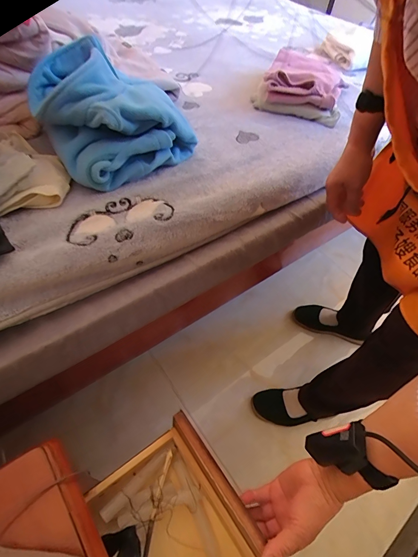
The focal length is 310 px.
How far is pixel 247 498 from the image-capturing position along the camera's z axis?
0.43 meters

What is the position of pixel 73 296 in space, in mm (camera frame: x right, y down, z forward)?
(-192, 25, 434)

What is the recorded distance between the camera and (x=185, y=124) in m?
0.56

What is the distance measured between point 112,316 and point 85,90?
344 millimetres

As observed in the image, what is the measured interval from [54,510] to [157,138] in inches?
20.72

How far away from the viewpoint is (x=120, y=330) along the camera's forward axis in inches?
19.10

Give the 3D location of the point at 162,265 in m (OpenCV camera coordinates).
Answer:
(-0.077, -0.021, 0.505)

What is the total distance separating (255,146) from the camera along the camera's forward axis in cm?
65.8

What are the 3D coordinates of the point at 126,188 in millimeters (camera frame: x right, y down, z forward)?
(-143, -156, 533)

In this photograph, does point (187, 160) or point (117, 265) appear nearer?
point (117, 265)

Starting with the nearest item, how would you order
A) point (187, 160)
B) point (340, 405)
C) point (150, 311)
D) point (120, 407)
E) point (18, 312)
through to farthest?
1. point (18, 312)
2. point (150, 311)
3. point (187, 160)
4. point (340, 405)
5. point (120, 407)

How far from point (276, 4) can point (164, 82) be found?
114.8 centimetres

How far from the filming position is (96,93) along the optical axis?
46.6 centimetres

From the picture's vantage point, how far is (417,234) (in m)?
0.53

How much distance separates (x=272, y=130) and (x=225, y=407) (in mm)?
734

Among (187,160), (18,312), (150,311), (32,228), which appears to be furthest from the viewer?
(187,160)

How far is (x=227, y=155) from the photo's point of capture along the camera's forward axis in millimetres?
637

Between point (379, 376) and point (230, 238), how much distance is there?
16.58 inches

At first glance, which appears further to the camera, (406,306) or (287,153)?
(287,153)

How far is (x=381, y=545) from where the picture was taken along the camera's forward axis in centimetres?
70.5

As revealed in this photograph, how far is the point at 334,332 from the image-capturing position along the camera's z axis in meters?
0.98

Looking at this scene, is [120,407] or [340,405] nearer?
[340,405]

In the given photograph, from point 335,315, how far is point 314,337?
0.10 m
